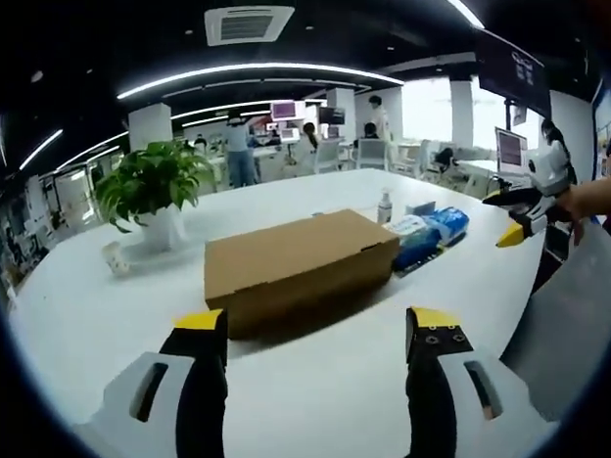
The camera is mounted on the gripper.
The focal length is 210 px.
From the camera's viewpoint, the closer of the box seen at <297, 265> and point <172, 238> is the box seen at <297, 265>.
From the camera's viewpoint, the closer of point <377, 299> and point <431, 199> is point <377, 299>.
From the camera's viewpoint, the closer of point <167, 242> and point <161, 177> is point <161, 177>.
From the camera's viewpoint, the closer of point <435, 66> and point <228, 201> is point <228, 201>.
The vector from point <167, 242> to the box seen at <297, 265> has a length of 446 mm.
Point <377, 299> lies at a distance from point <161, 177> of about 545 mm.
